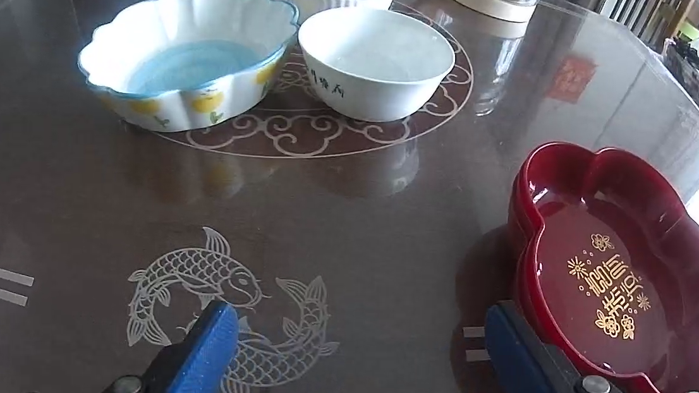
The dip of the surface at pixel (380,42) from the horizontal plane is 49°.
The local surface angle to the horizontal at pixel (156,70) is 4°.
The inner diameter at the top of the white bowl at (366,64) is 10.4 centimetres.
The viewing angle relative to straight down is 39°.
